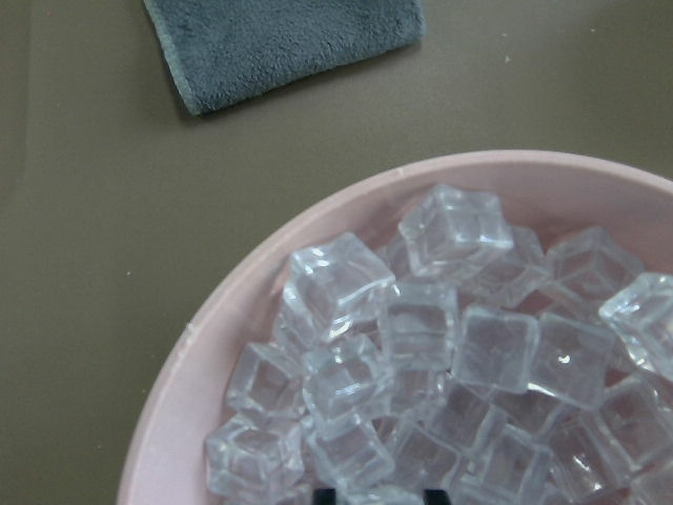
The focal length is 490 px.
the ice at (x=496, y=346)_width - 1 inch
